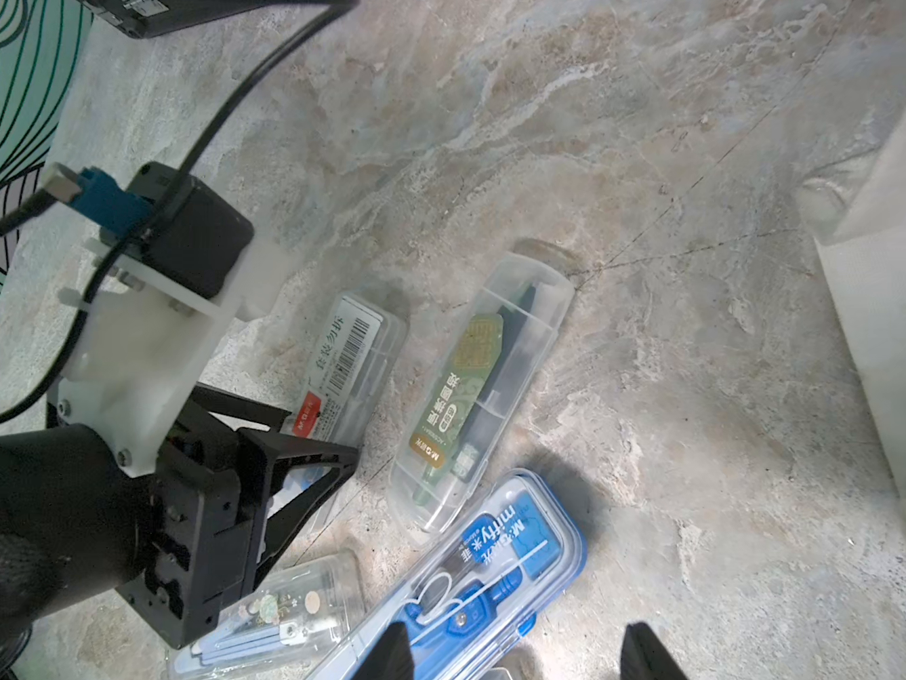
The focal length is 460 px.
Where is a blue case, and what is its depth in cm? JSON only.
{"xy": [503, 562], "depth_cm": 19.3}
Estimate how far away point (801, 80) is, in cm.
19.2
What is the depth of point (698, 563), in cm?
18.4
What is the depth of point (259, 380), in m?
0.287
